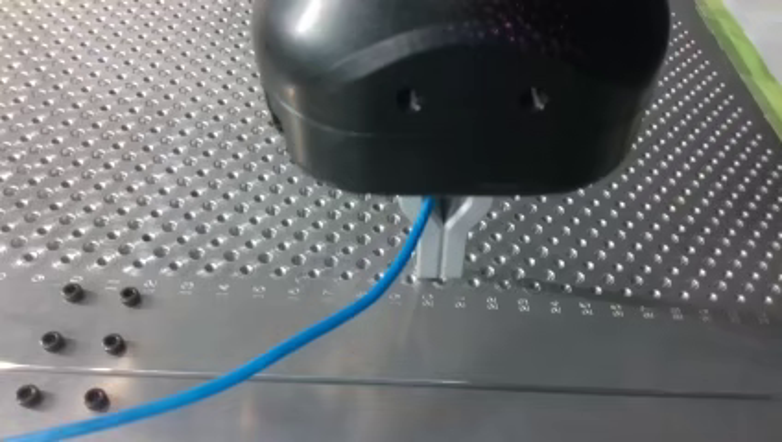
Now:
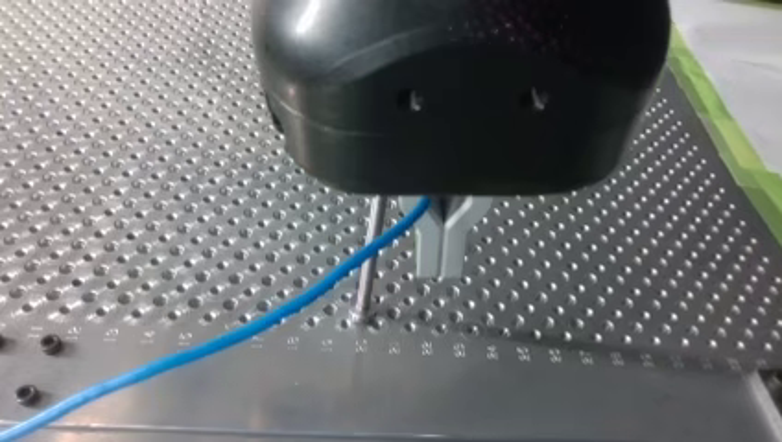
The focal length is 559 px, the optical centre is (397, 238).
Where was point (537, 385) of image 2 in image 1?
[570, 334]
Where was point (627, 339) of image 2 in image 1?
[656, 294]
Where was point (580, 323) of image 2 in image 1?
[610, 277]
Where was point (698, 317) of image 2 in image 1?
[726, 273]
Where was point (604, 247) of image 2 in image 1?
[631, 204]
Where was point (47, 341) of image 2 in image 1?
[121, 292]
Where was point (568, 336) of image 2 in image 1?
[599, 290]
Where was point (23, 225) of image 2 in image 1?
[87, 186]
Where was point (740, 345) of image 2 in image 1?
[768, 299]
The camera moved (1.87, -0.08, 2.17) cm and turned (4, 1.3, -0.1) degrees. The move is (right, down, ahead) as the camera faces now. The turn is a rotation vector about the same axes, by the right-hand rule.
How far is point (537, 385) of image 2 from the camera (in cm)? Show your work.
In image 1: (570, 334)
Lens distortion: small
With the camera's turn undone = (570, 334) rotated by (-4, -1.3, 0.1) degrees = (558, 374)
Parallax in x = 558 - 537 = 21 px
Pixels from centre = 558 - 397 = 161 px
Depth = (focal length * move right - pixels from centre * move ahead) / parallax = (559 * 1.87 - 161 * 2.17) / 21 = (1045.33 - 349.37) / 21 = 695.96 / 21 = 33.1 cm
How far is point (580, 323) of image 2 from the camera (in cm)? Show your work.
In image 1: (610, 277)
Lens distortion: small
With the camera's turn undone = (610, 277) rotated by (-4, -1.3, 0.1) degrees = (597, 316)
Parallax in x = 597 - 580 = 17 px
Pixels from centre = 597 - 397 = 200 px
Depth = (focal length * move right - pixels from centre * move ahead) / parallax = (559 * 1.87 - 200 * 2.17) / 17 = (1045.33 - 434) / 17 = 611.33 / 17 = 36.0 cm
